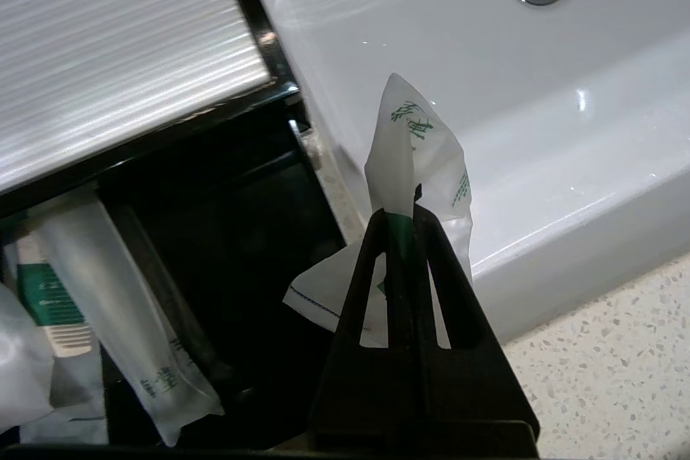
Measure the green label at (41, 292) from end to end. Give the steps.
Real size ≈ 3.2 cm
Endpoints: (23, 264), (62, 324)
Size in the image = √((62 − 23)² + (324 − 264)²) = 72 px
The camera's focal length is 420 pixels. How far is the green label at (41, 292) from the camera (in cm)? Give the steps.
Distance from the camera = focal length × real size ÷ size in the image = 420 × 3.2 ÷ 72 = 18.7 cm
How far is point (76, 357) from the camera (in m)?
0.192
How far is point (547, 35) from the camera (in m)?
0.361
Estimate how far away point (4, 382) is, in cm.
17.1
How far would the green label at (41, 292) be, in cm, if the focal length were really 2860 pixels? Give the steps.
Distance from the camera = focal length × real size ÷ size in the image = 2860 × 3.2 ÷ 72 = 127.1 cm
